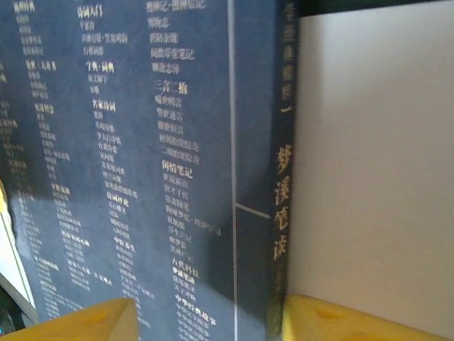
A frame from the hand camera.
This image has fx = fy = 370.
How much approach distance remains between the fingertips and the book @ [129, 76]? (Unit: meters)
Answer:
0.025 meters
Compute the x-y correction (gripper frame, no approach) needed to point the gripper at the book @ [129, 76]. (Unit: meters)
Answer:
Left: 0.020 meters / up: 0.054 meters
